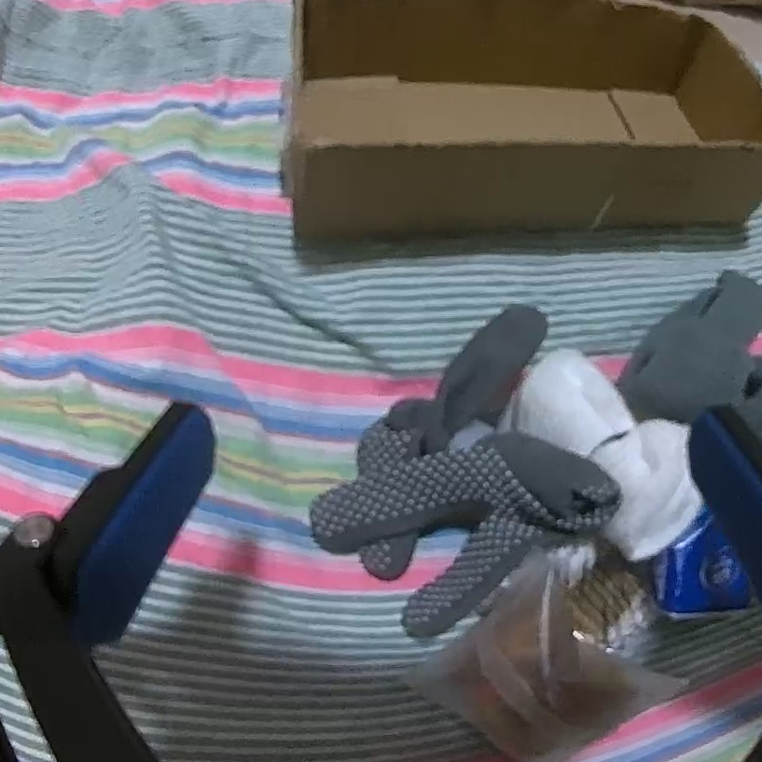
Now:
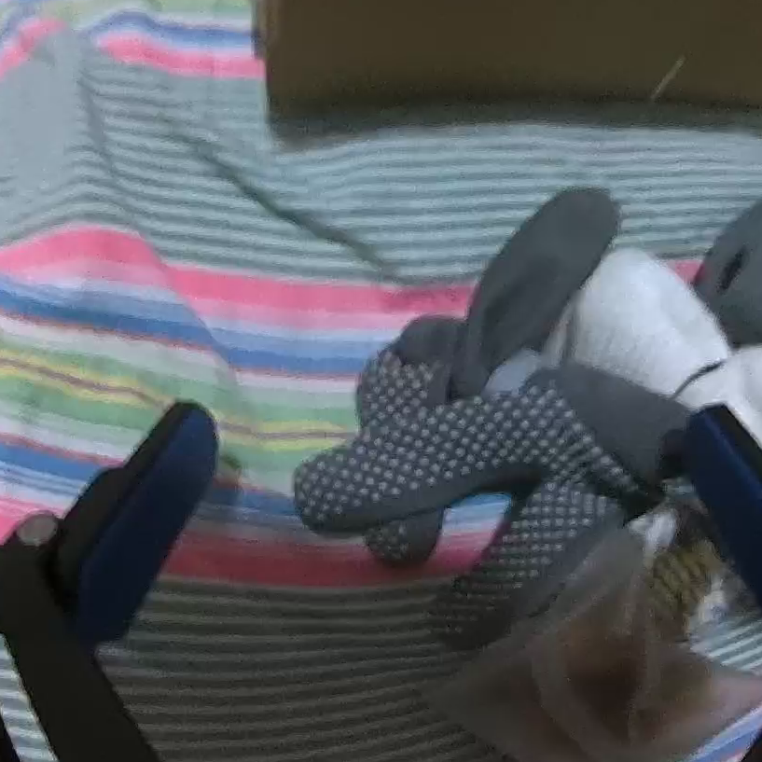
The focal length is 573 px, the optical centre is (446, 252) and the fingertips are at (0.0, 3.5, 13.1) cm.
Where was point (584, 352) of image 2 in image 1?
[525, 424]
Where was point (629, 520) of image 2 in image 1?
[553, 546]
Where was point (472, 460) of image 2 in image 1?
[436, 497]
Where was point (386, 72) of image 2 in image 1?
[381, 218]
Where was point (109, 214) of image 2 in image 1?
[179, 316]
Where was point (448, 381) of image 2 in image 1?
[420, 442]
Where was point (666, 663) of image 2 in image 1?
[588, 658]
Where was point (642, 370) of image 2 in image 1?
[564, 437]
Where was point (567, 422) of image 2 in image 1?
[502, 470]
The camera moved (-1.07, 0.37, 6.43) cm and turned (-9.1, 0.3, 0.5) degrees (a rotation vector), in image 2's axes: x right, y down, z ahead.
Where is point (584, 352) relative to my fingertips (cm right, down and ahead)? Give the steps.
In image 1: (525, 424)
Lens distortion: small
Without the rotation = (525, 424) rotated by (9.1, -0.3, -0.5) degrees = (520, 328)
Shift in x = 520 − 584 = -64 px
Pixels from centre = 520 − 446 = 74 px
Depth = (focal length × move right − pixels from centre × move ahead) ÷ shift = (573 × (-1.07) − 74 × 6.43) ÷ (-64) = (-613.11 − 475.82) ÷ (-64) = -1088.93 ÷ (-64) = 17.0 cm
Right of the camera ≈ 4.2 cm
Down from the camera ≈ 3.1 cm
Offset = (right, down, depth) − fingertips = (4.2, 3.1, 17.0) − (0.0, 3.5, 13.1) = (4.2, -0.4, 3.9) cm
Between the fingers? no
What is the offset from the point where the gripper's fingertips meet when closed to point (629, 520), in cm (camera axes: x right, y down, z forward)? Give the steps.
In image 1: (553, 546)
Lens distortion: too large to triangulate
Depth ≈ 13.2 cm
Right of the camera ≈ 4.8 cm
Down from the camera ≈ 7.0 cm
Offset = (right, down, depth) − fingertips = (4.8, 7.0, 13.2) − (0.0, 3.5, 13.1) = (4.8, 3.5, 0.1) cm
Between the fingers? no
